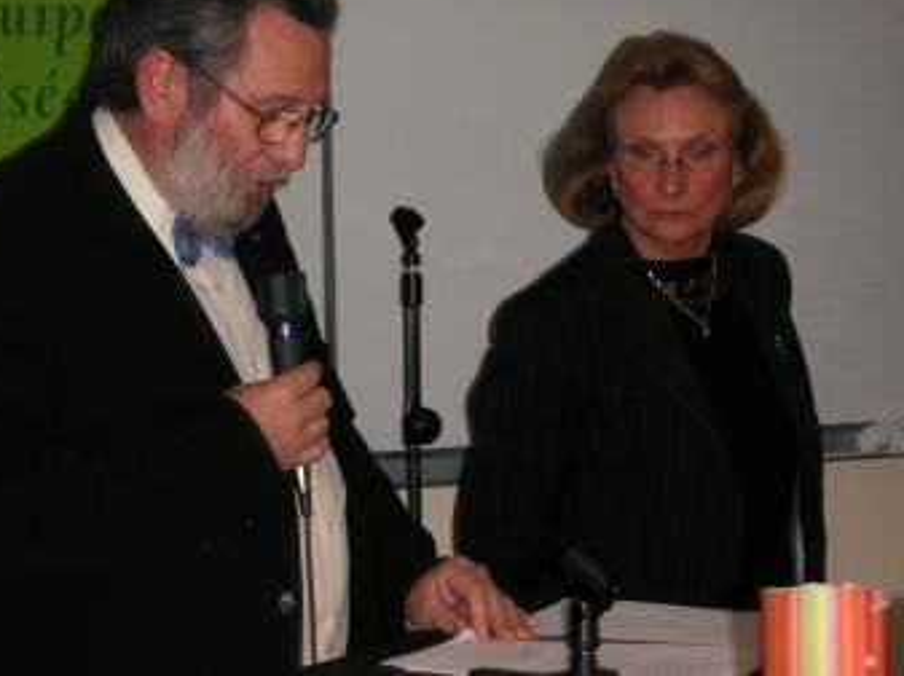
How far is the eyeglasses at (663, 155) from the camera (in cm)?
388.5
